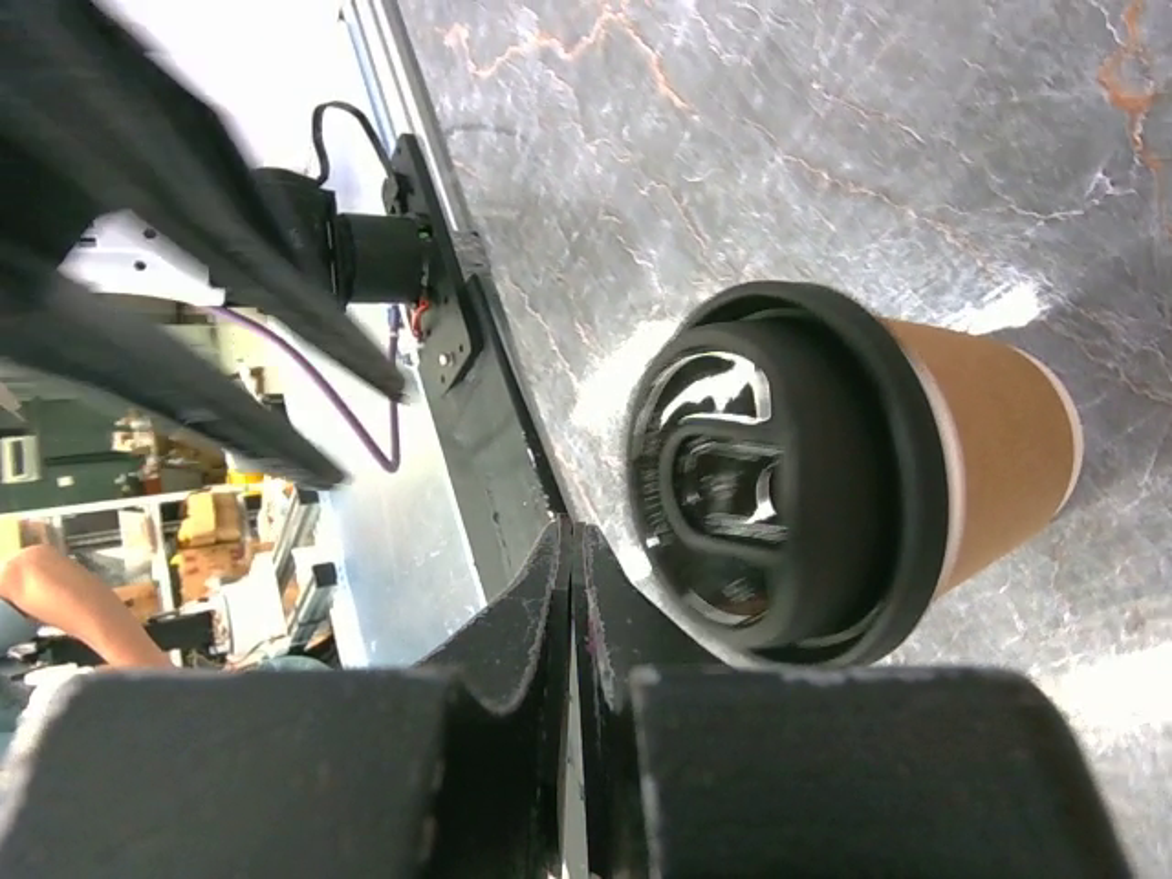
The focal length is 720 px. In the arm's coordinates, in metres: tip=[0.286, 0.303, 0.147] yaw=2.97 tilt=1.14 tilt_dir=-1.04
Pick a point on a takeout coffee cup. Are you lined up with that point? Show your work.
Takeout coffee cup: pixel (835, 458)
Going straight down, the gripper lands at: (680, 522)
Gap right in the picture ≈ 0.041 m
Gap up in the picture ≈ 0.018 m
Picture right, in the arm's axes = (cos(yaw), sin(yaw)) = (cos(2.97), sin(2.97)) = (-0.985, 0.171)
Picture up, in the arm's axes = (-sin(yaw), cos(yaw)) = (-0.171, -0.985)
Move = gap right × picture right + gap up × picture up = 0.041 × (-0.985, 0.171) + 0.018 × (-0.171, -0.985) = (-0.043, -0.011) m
Target = tip + move = (0.286, 0.303) + (-0.043, -0.011) = (0.243, 0.292) m
Length of the move = √((-0.043)² + (-0.011)²) = 0.044 m
Lined up (within 0.02 m)? 0.044 ≥ 0.02, so no
